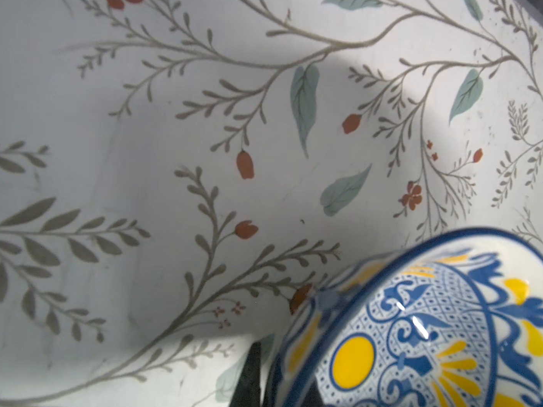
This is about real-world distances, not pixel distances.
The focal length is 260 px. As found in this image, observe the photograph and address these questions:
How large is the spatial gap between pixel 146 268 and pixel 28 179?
43mm

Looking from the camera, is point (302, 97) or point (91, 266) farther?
point (302, 97)

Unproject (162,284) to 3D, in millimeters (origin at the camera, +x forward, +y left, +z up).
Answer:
(94, 40, -27)

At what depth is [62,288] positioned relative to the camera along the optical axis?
84mm

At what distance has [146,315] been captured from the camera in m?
0.093

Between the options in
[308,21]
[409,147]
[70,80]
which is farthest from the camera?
[409,147]

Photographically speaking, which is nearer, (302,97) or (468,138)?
(302,97)

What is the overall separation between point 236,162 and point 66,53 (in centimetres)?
6.0

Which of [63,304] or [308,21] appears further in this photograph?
[308,21]

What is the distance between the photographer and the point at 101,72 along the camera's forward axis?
3.31 inches

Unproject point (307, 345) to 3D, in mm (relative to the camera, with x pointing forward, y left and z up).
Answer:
(64, -9, -33)

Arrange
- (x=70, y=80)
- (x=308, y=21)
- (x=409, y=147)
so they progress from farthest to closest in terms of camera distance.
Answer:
(x=409, y=147), (x=308, y=21), (x=70, y=80)

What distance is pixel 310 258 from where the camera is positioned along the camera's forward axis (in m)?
0.115

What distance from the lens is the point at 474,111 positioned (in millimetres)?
144

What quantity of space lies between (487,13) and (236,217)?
17.1 centimetres

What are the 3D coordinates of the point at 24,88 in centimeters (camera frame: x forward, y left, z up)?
(7.8, 7.3, 3.2)

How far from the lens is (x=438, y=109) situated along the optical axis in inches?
5.29

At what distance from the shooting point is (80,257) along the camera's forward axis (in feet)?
0.280

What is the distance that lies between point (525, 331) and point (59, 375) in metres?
0.163

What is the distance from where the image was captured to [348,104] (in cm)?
11.6

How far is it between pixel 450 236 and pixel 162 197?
89mm

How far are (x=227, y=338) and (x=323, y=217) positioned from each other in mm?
62

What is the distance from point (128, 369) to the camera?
9.2 centimetres
